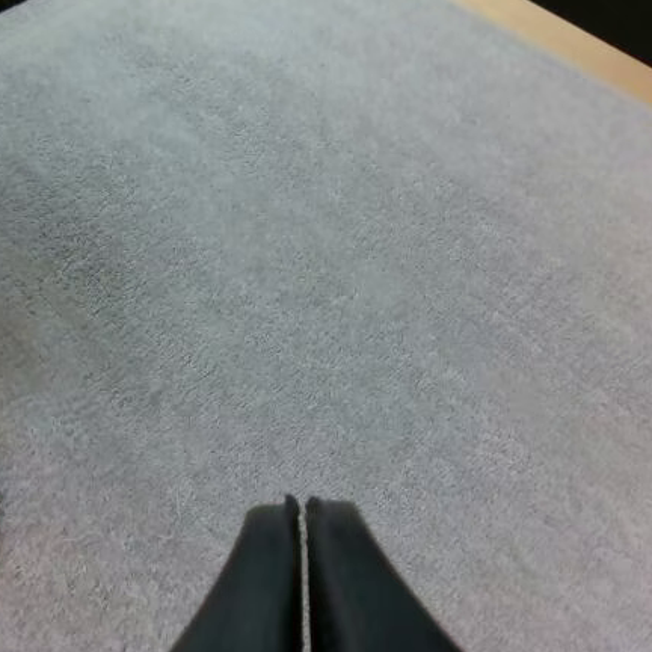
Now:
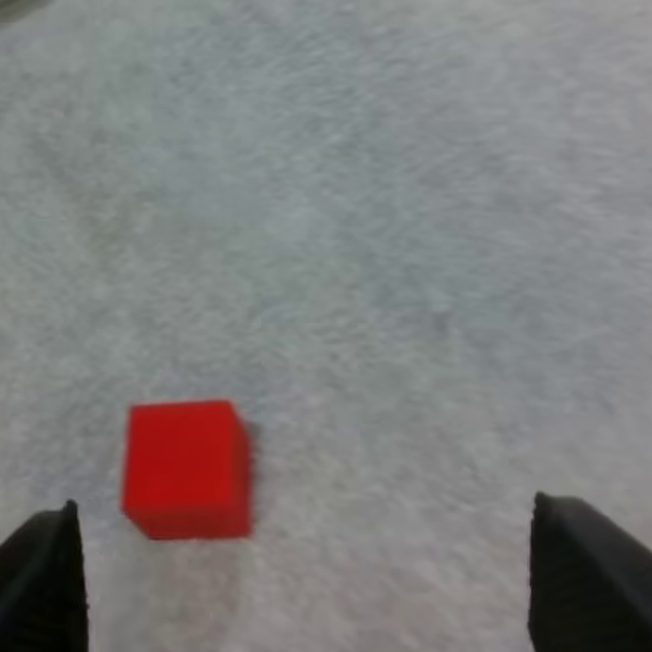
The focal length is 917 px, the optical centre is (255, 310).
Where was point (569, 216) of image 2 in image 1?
[255, 314]
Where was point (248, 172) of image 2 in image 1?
[5, 294]
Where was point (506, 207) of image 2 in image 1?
[208, 309]
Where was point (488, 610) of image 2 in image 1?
[177, 615]
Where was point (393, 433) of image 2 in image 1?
[111, 488]
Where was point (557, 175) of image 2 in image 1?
[247, 284]
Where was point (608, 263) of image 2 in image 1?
[281, 346]
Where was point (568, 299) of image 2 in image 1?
[251, 375]
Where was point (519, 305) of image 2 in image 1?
[215, 382]
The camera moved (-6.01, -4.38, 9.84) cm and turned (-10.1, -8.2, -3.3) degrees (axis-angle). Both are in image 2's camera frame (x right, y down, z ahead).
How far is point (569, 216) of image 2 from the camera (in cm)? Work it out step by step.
Same point in image 1: (255, 314)
Lens distortion: small
With the camera's turn undone = (255, 314) rotated by (10.1, 8.2, 3.3) degrees = (393, 154)
Shift in x = 393 - 569 = -176 px
Pixels from centre = 393 - 255 = 138 px
Depth = (focal length · move right - pixels from centre · move ahead) / shift = (917 · (-6.01) - 138 · 9.84) / (-176) = (-5511.17 - 1357.92) / (-176) = -6869.09 / (-176) = 39.0 cm
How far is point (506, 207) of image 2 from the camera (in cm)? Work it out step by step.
Same point in image 1: (208, 309)
Lens distortion: small
With the camera's turn undone = (208, 309) rotated by (10.1, 8.2, 3.3) degrees = (345, 146)
Shift in x = 345 - 506 = -161 px
Pixels from centre = 345 - 255 = 90 px
Depth = (focal length · move right - pixels from centre · move ahead) / shift = (917 · (-6.01) - 90 · 9.84) / (-161) = (-5511.17 - 885.6) / (-161) = -6396.77 / (-161) = 39.7 cm
